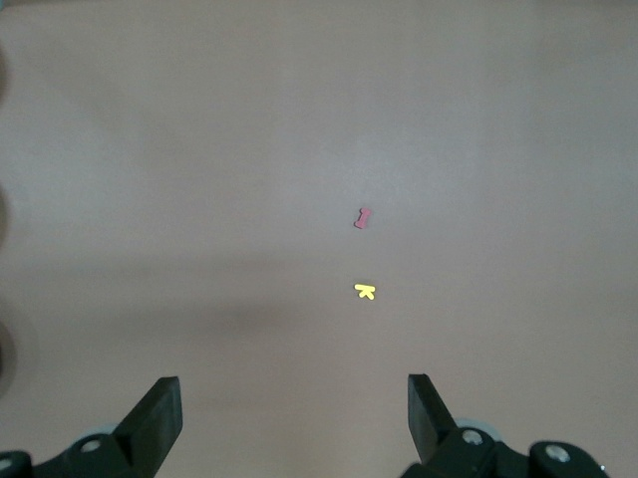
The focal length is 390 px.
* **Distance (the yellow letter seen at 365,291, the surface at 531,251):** 28.6cm.
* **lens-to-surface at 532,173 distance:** 62.7cm.
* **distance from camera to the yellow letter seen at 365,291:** 63.2cm.
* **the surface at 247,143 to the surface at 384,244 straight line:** 27.3cm.
